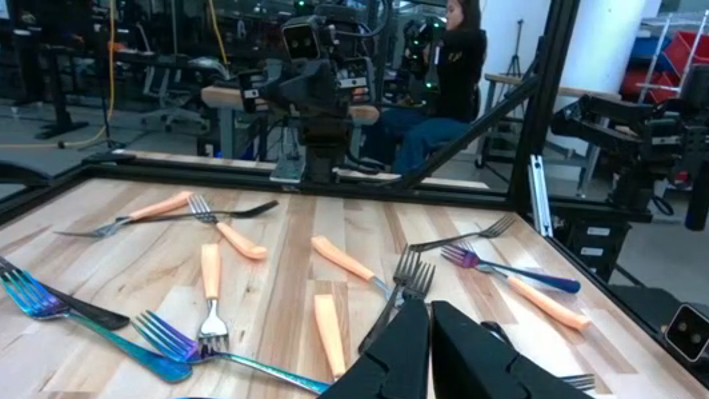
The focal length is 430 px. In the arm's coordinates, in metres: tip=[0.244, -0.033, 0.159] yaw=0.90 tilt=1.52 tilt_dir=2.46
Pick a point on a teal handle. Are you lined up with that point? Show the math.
Teal handle: at (175, 371)
Going straight down, the gripper lands: below the picture
Gap right in the picture ≈ -0.148 m
Gap up in the picture ≈ 0.164 m
Picture right, in the arm's axes = (cos(yaw), sin(yaw)) = (cos(0.90), sin(0.90)) = (0.622, 0.783)
Picture up, in the arm's axes = (-sin(yaw), cos(yaw)) = (-0.783, 0.622)
Move = gap right × picture right + gap up × picture up = -0.148 × (0.622, 0.783) + 0.164 × (-0.783, 0.622) = (-0.220, -0.014) m
New position = tip + move = (0.244, -0.033) + (-0.220, -0.014) = (0.024, -0.047) m
Distance to move = √((-0.220)² + (-0.014)²) = 0.220 m
Lined up (within 0.02 m)? 0.220 ≥ 0.02, so no
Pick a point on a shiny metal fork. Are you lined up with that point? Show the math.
Shiny metal fork: at (163, 335)
Going straight down, the gripper lands: below the picture
Gap right in the picture ≈ -0.173 m
Gap up in the picture ≈ 0.201 m
Picture right, in the arm's axes = (cos(yaw), sin(yaw)) = (cos(0.90), sin(0.90)) = (0.622, 0.783)
Picture up, in the arm's axes = (-sin(yaw), cos(yaw)) = (-0.783, 0.622)
Move = gap right × picture right + gap up × picture up = -0.173 × (0.622, 0.783) + 0.201 × (-0.783, 0.622) = (-0.265, -0.010) m
New position = tip + move = (0.244, -0.033) + (-0.265, -0.010) = (-0.021, -0.043) m
Distance to move = √((-0.265)² + (-0.010)²) = 0.265 m
Lined up (within 0.02 m)? 0.265 ≥ 0.02, so no
